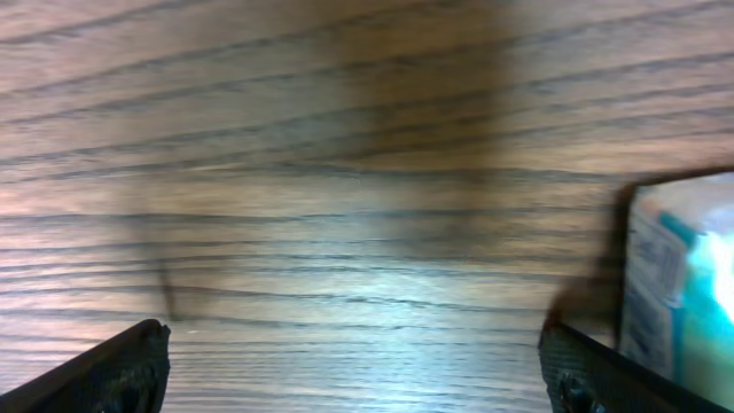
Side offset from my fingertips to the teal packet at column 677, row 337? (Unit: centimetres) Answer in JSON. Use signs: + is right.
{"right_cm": 6.0}

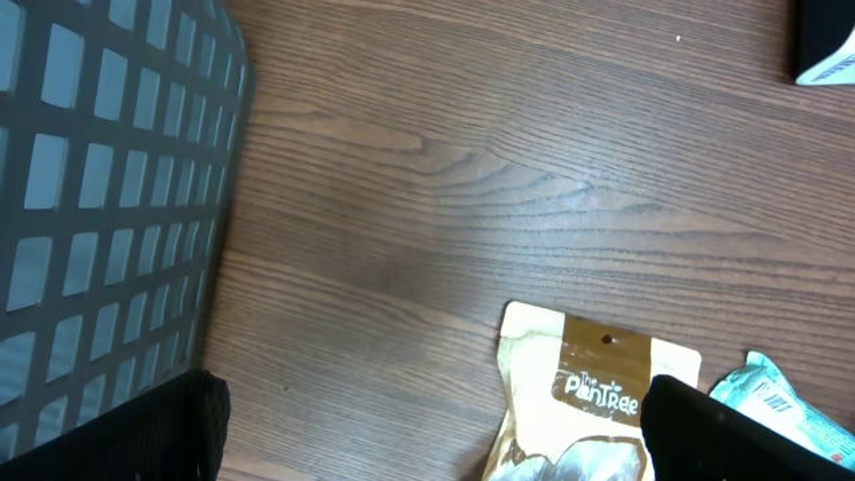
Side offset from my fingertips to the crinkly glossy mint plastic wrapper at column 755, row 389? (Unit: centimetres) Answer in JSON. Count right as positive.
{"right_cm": 24.4}

